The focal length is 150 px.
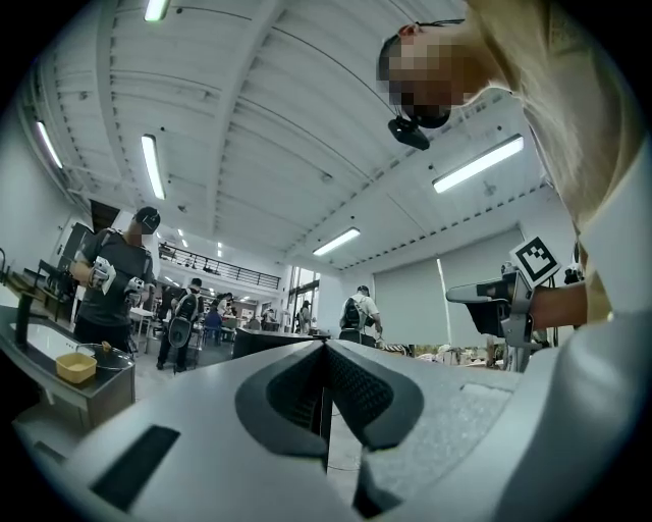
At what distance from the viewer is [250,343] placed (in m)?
0.55

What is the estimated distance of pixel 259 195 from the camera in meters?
2.23

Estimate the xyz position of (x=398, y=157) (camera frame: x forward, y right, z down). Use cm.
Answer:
(154.3, 88.4, -128.8)

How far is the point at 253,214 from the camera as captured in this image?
266.7cm

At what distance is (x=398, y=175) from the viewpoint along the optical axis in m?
1.61

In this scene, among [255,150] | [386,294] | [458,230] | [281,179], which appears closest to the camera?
[255,150]

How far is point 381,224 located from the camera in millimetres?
2798

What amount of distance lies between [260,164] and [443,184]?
2247mm

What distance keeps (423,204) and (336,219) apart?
4.854ft

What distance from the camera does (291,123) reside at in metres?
1.26

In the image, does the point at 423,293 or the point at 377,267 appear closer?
the point at 423,293

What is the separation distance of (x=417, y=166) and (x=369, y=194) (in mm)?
704

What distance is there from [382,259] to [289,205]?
2.69 meters

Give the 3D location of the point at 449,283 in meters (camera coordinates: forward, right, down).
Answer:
(2.702, 2.589, 0.407)

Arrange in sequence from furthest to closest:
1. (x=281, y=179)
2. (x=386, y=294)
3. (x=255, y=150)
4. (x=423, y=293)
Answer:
(x=386, y=294) > (x=423, y=293) > (x=281, y=179) > (x=255, y=150)

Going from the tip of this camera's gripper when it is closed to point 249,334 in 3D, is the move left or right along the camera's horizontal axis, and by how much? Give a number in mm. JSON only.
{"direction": "left", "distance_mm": 326}

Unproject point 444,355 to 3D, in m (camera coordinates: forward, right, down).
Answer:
(2.150, 2.160, 1.648)

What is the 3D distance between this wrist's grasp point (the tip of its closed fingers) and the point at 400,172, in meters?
2.08

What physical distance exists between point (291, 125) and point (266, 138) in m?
0.34

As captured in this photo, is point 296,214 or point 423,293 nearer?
point 296,214

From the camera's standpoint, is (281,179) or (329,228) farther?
(329,228)

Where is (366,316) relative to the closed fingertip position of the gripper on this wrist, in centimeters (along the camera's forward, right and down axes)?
(190.3, 55.0, 65.9)

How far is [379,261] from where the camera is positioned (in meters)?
3.97

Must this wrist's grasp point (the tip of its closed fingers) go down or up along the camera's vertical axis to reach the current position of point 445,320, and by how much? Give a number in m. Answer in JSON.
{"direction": "down", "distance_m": 1.090}

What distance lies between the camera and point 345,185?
2010 millimetres

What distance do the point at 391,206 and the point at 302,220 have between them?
5.250 feet

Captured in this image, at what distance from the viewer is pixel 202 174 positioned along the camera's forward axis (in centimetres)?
175.5
